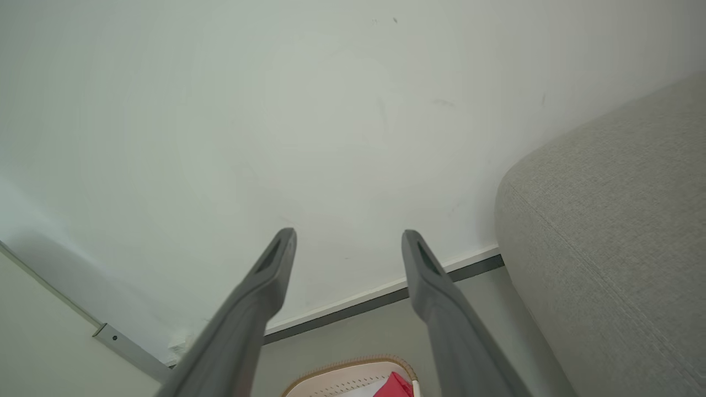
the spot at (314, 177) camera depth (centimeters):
59.4
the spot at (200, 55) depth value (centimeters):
48.6
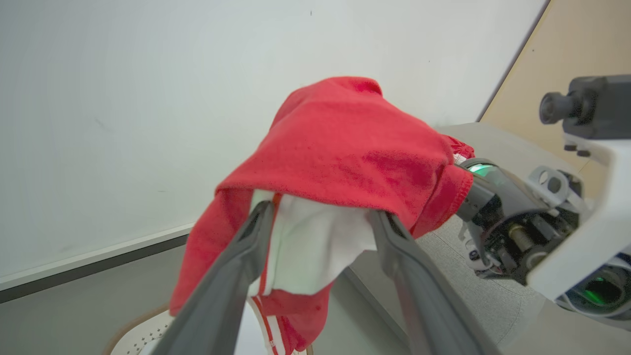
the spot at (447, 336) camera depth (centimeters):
5.6
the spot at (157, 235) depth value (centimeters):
60.6
